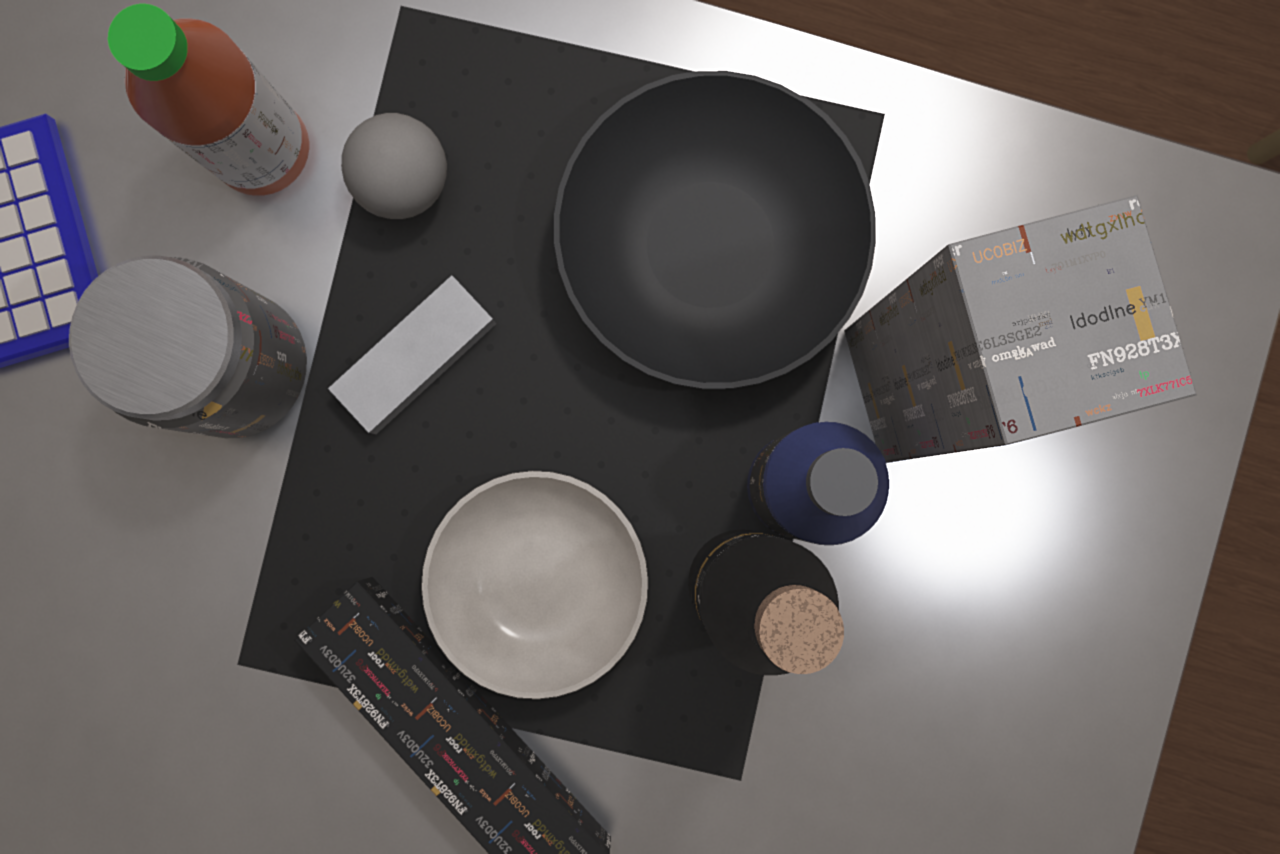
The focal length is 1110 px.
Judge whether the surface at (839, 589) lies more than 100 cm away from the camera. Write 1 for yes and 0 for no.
0
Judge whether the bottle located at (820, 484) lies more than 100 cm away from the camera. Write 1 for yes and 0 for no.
0
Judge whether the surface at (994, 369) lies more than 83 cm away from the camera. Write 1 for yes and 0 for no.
0
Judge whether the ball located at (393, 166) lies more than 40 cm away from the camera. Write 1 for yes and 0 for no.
1
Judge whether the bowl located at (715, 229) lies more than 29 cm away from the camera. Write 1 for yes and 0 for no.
1
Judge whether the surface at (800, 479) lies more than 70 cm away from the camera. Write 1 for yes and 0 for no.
0
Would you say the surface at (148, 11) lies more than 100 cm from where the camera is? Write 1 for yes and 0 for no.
0
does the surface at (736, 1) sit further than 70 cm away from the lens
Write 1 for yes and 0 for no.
1
